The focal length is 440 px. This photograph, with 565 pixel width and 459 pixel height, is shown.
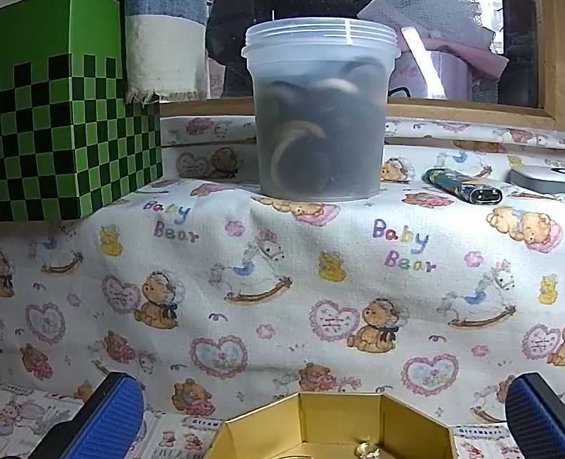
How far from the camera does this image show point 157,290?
0.825 ft

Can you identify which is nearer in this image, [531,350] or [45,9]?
[45,9]

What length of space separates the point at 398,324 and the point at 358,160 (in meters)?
0.10

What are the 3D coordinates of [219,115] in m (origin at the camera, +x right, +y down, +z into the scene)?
(-0.055, -0.097, 0.358)

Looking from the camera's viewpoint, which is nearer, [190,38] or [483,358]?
[483,358]

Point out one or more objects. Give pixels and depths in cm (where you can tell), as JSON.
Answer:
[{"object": "green checkered box", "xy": [28, 126], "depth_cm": 21.2}, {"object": "lighter", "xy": [464, 189], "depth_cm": 24.6}, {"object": "lidded plastic tub", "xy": [318, 112], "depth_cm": 23.4}, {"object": "small ring", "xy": [367, 451]}]

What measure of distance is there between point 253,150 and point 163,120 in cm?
8.3

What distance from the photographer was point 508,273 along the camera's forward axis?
0.22 metres

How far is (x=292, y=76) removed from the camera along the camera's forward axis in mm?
231

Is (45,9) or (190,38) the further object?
(190,38)

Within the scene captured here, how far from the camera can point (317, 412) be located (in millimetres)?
237

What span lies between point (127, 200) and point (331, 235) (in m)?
0.13

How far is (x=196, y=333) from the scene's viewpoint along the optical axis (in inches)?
10.05

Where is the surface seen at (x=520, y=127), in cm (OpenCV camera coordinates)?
(21.7, -9.7, 35.0)

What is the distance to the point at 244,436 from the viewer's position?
21.8cm

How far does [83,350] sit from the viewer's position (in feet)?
0.90

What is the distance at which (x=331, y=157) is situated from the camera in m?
0.24

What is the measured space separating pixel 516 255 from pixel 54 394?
13.03 inches
